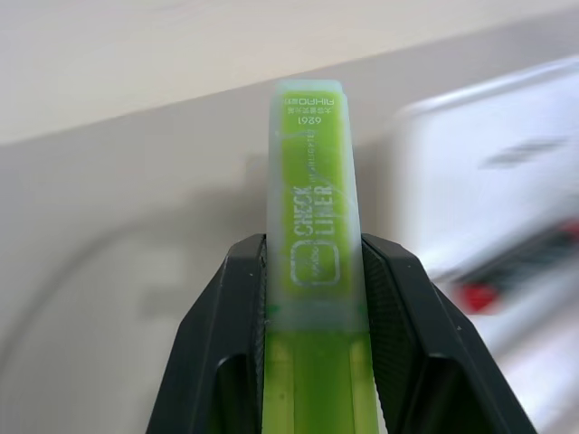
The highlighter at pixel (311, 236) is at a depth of 92mm.
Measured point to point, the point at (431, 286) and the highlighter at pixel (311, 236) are 33mm apart.
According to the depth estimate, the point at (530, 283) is 176mm from the camera.
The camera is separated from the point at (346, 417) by 77mm.
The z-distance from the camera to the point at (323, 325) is 84mm.
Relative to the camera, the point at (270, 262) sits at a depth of 90mm.
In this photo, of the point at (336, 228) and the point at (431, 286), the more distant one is the point at (336, 228).
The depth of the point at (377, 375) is 78mm.
